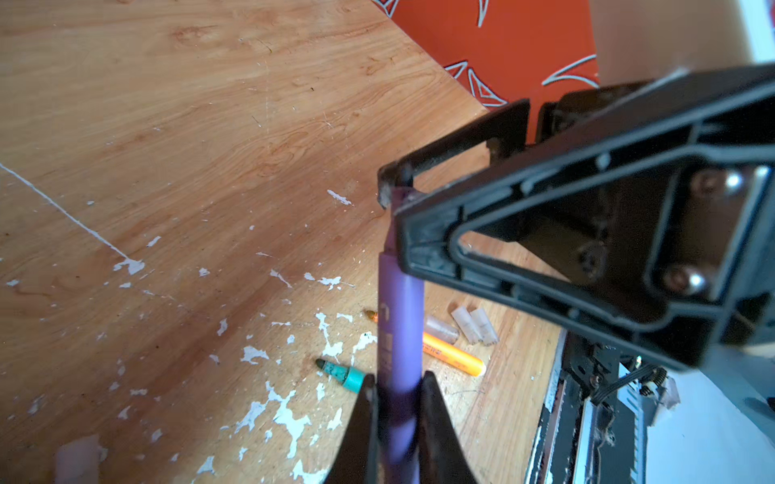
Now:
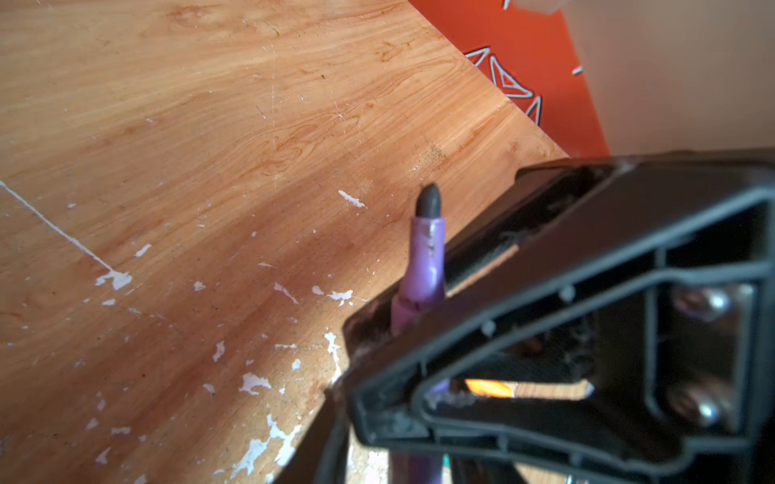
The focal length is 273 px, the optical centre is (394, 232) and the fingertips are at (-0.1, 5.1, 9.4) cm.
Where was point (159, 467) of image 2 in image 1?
[173, 422]
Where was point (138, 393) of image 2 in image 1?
[153, 361]
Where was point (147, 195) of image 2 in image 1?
[156, 193]
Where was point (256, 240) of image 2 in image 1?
[254, 232]
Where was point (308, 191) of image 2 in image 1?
[300, 190]
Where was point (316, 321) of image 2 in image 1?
[308, 303]
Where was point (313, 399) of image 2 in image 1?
[306, 368]
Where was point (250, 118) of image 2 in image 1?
[246, 126]
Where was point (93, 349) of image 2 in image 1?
[112, 324]
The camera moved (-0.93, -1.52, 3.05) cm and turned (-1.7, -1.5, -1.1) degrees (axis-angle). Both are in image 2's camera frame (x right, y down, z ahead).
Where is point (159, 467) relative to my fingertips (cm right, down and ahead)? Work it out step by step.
Match in image 1: (173, 422)
Lens distortion: small
Without the rotation = (173, 422) rotated by (1.7, 1.5, 1.1) degrees = (185, 403)
Shift in y = 403 - 467 = -64 px
Pixels from centre = 403 - 232 = 171 px
Depth = (focal length * move down - pixels from centre * move ahead) / shift = (273 * (-1.52) - 171 * 3.05) / (-64) = (-414.96 - 521.55) / (-64) = -936.51 / (-64) = 14.6 cm
Right of the camera ~ -12.6 cm
Down from the camera ~ 11.8 cm
From the fingertips = (right, down, depth) - fingertips = (-12.6, 11.8, 14.6) - (-0.1, 5.1, 9.4) = (-12.5, 6.7, 5.2) cm
Would the fingertips close on that exact spot? no
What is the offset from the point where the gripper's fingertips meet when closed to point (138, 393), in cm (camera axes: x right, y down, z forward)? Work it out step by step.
Match in image 1: (153, 361)
Lens distortion: small
Without the rotation = (153, 361) rotated by (1.7, 1.5, 1.1) degrees = (166, 344)
Shift in y = 344 - 393 = -49 px
Pixels from centre = 344 - 232 = 112 px
Depth = (focal length * move down - pixels from centre * move ahead) / shift = (273 * (-1.52) - 112 * 3.05) / (-49) = (-414.96 - 341.6) / (-49) = -756.56 / (-49) = 15.4 cm
Right of the camera ~ -14.5 cm
Down from the camera ~ 8.6 cm
From the fingertips = (right, down, depth) - fingertips = (-14.5, 8.6, 15.4) - (-0.1, 5.1, 9.4) = (-14.4, 3.5, 6.0) cm
Would the fingertips close on that exact spot? no
